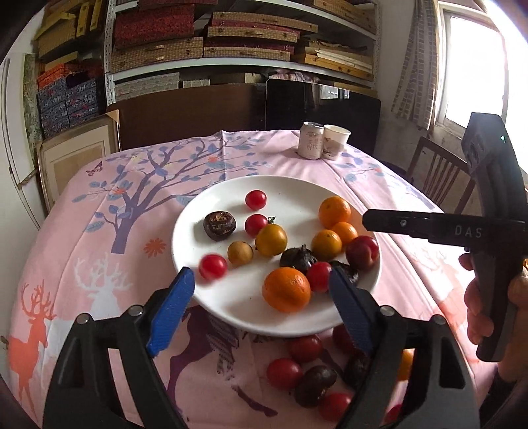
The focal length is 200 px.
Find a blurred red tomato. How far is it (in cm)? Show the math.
Pixel: (213, 266)
Endpoints: (208, 254), (217, 279)
Size in the image = √((217 − 208)² + (279 − 254)²) = 27 px
True size ≈ 2.7 cm
Distance from the camera = focal length × true size / size in the image = 200 × 2.7 / 27 = 20.0 cm
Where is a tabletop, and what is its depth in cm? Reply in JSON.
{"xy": [98, 231], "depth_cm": 25.3}
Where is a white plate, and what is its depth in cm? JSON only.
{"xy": [230, 307], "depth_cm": 17.8}
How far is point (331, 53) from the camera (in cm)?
98.1
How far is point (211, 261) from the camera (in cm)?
19.5
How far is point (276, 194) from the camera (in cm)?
33.7
